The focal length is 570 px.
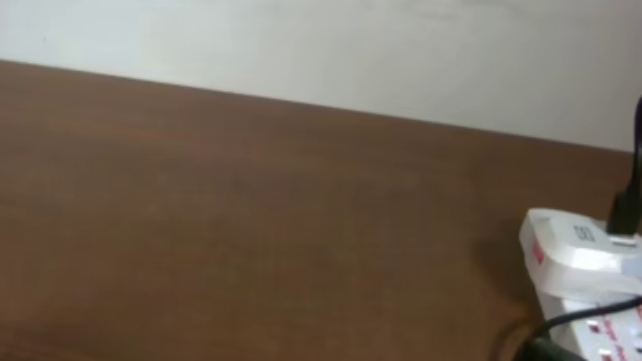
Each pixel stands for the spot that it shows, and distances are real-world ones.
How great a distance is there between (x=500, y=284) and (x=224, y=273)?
7.43 inches

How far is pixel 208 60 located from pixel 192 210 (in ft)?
0.79

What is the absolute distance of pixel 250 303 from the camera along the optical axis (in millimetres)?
357

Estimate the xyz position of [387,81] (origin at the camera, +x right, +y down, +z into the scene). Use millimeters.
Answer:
(68, -105, 614)

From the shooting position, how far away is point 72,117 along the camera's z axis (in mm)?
533

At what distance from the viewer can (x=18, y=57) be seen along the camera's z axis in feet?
2.05

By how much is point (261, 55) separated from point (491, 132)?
0.26 metres

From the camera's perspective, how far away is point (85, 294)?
1.110ft

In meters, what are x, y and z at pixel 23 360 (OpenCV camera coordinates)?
(-0.159, 0.096, 0.291)

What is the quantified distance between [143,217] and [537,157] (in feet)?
1.28

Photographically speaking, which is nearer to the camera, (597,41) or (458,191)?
(458,191)

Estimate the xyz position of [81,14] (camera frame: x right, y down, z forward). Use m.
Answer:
(-0.265, -0.184, 0.597)

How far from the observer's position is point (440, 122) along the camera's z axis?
0.63 metres

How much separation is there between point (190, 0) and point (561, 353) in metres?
0.56

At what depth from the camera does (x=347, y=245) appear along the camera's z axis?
423 millimetres

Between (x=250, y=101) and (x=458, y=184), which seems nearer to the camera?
(x=458, y=184)

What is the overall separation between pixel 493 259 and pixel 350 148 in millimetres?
178

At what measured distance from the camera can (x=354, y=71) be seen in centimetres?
61.1

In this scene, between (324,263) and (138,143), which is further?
(138,143)

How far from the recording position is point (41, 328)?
1.018 feet

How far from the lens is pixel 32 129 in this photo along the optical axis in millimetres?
502

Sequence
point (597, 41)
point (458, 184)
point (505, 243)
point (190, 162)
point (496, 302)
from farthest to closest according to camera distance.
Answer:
point (597, 41)
point (458, 184)
point (190, 162)
point (505, 243)
point (496, 302)

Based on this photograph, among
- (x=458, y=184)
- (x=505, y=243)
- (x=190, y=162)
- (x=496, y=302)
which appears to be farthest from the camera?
(x=458, y=184)
